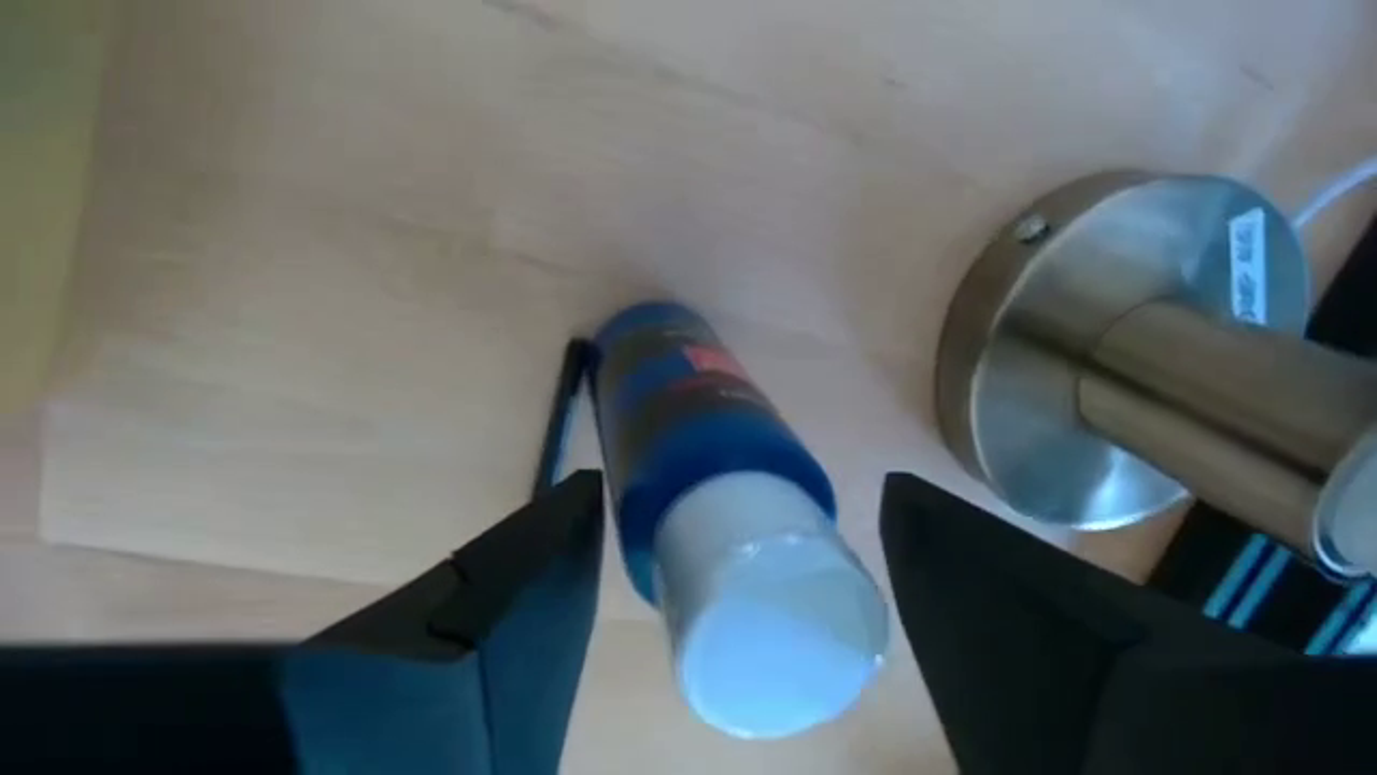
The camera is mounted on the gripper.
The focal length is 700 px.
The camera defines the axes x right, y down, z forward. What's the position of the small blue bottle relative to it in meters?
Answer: (0.005, 0.016, 0.090)
